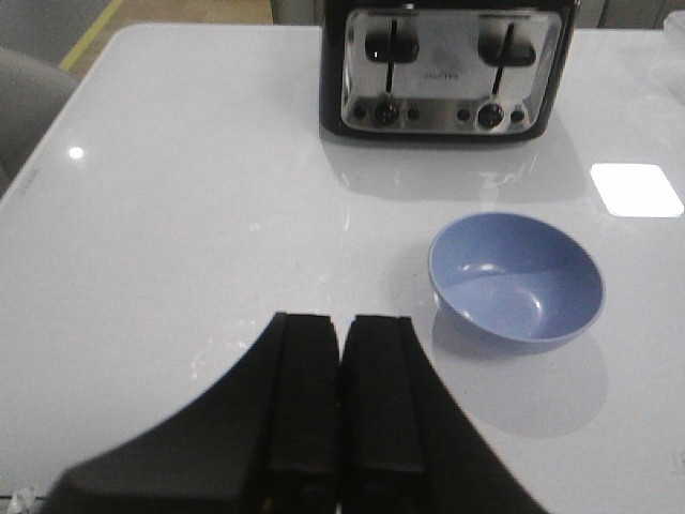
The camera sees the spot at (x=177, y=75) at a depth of 0.735 meters.
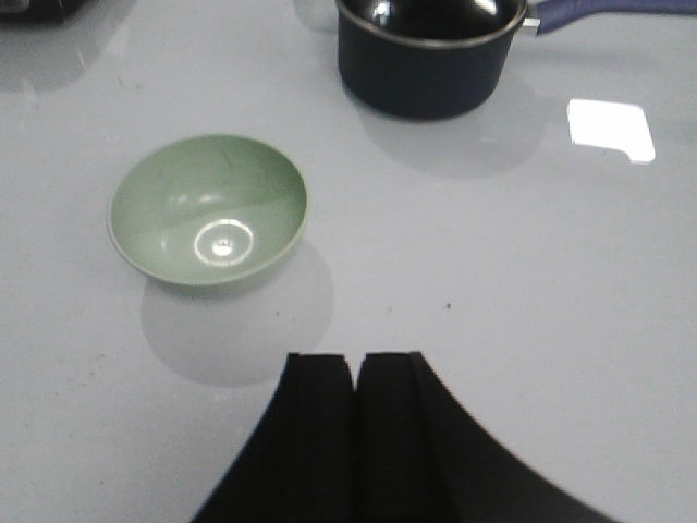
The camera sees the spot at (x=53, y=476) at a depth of 0.318 meters.
